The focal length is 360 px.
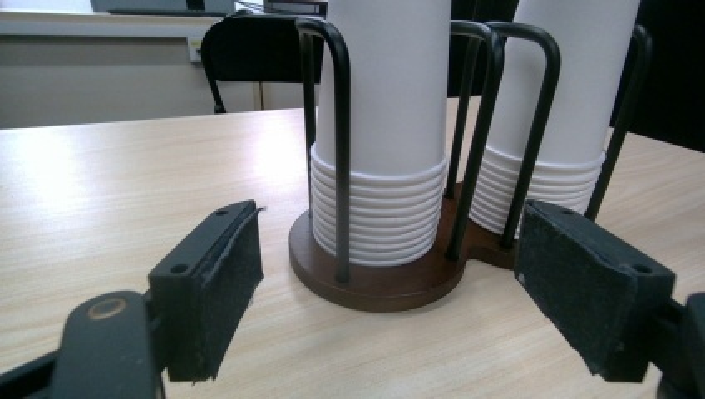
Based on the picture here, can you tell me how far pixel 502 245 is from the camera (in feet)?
0.700

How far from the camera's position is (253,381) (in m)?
0.146

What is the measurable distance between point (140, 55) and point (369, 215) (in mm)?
1441

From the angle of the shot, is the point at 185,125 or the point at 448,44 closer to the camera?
the point at 448,44

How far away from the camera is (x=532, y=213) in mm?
92

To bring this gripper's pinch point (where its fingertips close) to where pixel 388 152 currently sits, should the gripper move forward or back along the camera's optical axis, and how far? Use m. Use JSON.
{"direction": "forward", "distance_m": 0.055}

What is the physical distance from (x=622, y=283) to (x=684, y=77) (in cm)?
82.6

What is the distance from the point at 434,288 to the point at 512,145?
0.304 ft

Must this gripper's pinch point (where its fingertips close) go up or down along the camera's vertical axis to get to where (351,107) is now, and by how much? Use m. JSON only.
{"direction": "up", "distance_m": 0.048}

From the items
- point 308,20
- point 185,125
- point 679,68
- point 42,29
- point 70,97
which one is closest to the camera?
point 308,20

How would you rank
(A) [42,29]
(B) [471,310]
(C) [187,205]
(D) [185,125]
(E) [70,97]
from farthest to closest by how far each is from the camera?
(E) [70,97] > (A) [42,29] > (D) [185,125] > (C) [187,205] > (B) [471,310]

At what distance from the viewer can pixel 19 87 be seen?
1.185m

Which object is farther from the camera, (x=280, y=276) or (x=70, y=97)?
(x=70, y=97)

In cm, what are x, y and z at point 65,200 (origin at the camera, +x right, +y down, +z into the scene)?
(-21.5, 0.1, 26.8)

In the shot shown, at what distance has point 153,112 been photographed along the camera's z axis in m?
1.380

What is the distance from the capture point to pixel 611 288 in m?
0.065

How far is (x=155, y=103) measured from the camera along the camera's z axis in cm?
137.1

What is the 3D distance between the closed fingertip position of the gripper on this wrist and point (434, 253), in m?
0.103

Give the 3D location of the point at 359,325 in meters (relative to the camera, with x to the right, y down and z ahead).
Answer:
(0.004, 0.061, 0.173)

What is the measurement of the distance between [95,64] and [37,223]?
1.300m

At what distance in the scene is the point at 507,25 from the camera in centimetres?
17.9

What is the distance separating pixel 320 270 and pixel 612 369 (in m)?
0.140

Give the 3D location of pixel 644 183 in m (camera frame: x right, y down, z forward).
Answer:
(0.271, -0.014, 0.330)

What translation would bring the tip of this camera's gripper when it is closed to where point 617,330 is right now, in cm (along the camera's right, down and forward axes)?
(3.8, 1.7, -4.8)

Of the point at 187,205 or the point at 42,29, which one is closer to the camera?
the point at 187,205

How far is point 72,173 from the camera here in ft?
1.013

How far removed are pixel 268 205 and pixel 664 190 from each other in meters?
0.345
